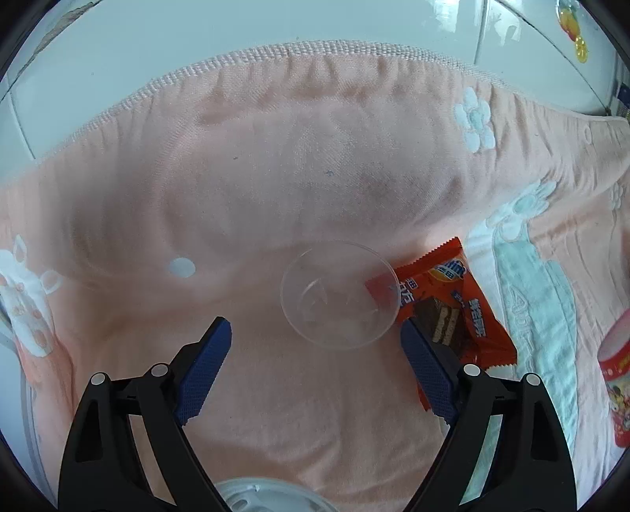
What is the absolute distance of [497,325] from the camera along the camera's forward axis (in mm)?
114

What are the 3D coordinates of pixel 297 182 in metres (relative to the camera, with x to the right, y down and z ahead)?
(-0.010, -0.035, 0.114)

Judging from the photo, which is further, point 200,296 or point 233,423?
point 200,296

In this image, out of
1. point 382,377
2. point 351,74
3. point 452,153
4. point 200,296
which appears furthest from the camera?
point 200,296

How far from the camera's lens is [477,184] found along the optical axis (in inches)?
5.12

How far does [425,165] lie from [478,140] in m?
0.048

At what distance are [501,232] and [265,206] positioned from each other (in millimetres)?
245

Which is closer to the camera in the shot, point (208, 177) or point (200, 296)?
point (208, 177)

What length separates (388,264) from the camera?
0.176 metres

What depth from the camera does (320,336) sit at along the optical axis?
0.156 meters

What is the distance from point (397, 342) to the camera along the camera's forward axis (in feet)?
0.500

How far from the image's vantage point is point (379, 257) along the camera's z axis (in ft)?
0.560

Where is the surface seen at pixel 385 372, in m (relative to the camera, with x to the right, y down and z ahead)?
(0.045, 0.077, 0.141)

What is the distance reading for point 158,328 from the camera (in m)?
0.152

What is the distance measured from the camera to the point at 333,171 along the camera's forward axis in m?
0.113

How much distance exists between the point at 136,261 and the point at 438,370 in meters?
0.171

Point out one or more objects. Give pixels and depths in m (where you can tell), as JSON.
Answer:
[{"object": "orange wafer wrapper", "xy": [453, 312], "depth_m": 0.134}, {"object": "pink towel", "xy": [315, 158], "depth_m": 0.107}, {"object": "clear plastic cup", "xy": [339, 296]}, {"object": "white lid", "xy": [260, 497]}]

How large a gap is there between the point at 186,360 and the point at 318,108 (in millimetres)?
116
